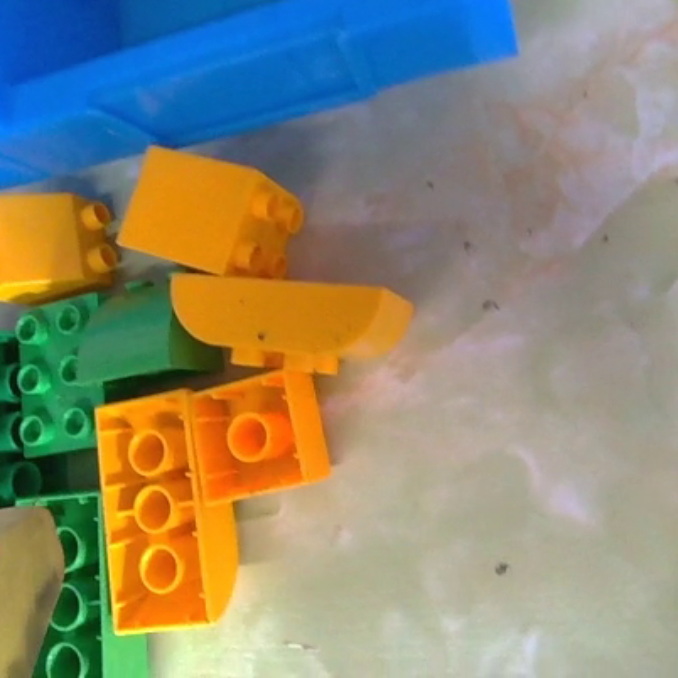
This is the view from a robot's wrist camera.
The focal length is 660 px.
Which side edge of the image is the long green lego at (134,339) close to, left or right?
left
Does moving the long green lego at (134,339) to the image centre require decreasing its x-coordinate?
no
